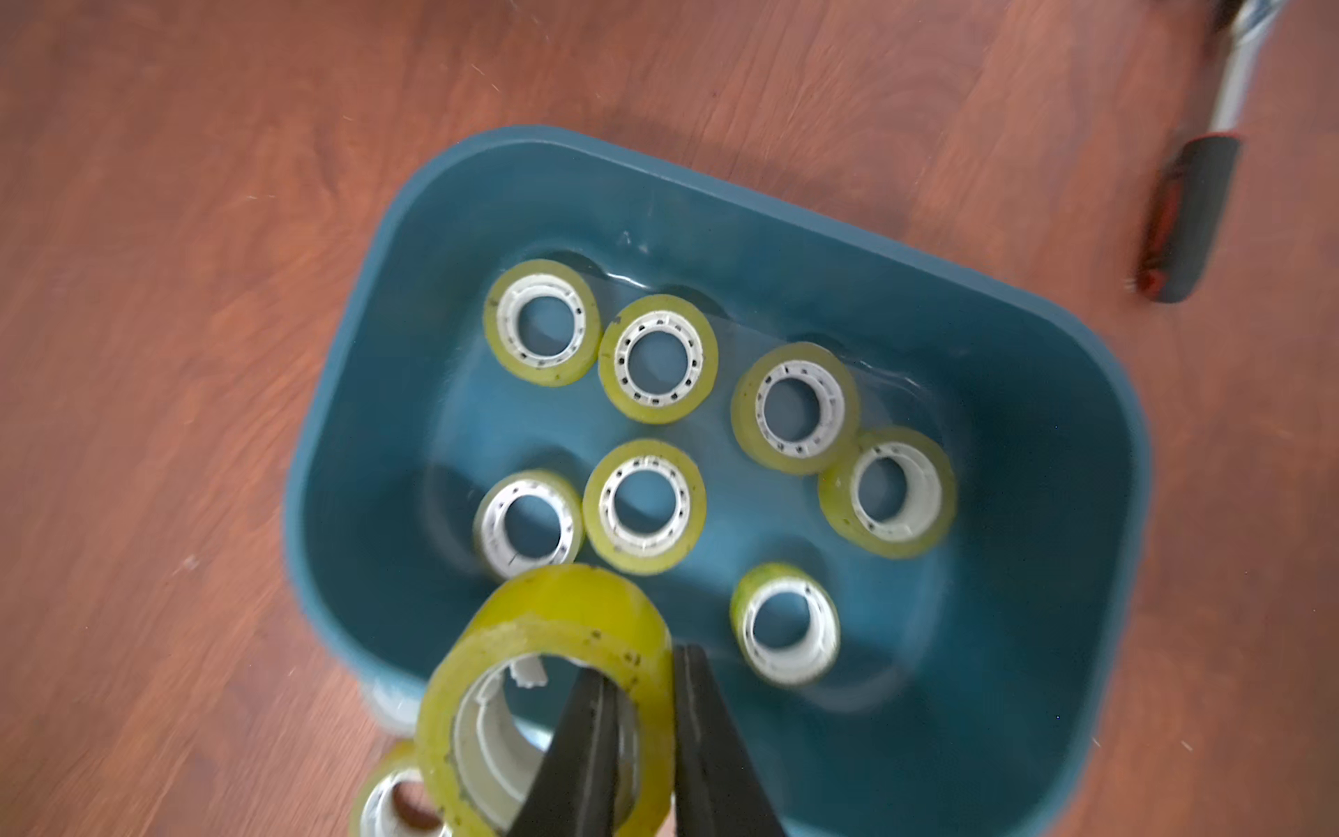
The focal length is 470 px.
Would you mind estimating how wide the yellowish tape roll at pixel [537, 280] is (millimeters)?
47

